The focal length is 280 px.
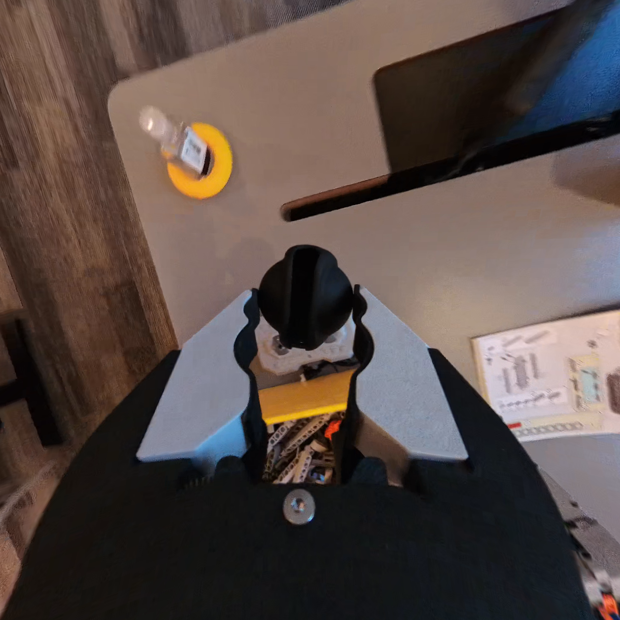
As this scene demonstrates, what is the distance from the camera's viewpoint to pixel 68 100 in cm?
99.7

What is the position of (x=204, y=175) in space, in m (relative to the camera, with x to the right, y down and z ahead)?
(-0.107, -0.135, 0.280)

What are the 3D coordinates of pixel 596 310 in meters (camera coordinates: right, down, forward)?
(0.285, 0.001, 0.277)

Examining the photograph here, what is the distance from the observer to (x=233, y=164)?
28.9cm

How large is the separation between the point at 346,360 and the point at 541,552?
0.249 m

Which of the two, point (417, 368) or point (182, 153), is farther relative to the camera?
point (182, 153)

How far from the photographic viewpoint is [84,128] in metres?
1.005

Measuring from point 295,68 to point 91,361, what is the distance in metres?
1.312

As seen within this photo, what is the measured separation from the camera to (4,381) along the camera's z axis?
1.175 meters

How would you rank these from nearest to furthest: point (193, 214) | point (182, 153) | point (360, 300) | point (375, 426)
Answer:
point (375, 426) → point (360, 300) → point (182, 153) → point (193, 214)

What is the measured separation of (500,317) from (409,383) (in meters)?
0.266

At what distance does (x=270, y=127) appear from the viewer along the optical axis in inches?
11.10

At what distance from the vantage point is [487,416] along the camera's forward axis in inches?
2.76

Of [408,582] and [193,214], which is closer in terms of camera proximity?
[408,582]

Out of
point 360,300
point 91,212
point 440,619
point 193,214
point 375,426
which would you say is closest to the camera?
point 440,619

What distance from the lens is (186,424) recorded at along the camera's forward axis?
0.068m

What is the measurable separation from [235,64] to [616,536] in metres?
0.646

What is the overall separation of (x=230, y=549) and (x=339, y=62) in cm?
36.0

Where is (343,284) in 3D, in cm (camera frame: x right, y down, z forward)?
(1.6, -1.2, 13.6)

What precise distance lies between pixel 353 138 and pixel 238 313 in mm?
249

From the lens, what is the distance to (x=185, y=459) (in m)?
0.061

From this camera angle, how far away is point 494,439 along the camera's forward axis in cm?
6.5

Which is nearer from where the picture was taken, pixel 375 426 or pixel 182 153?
pixel 375 426
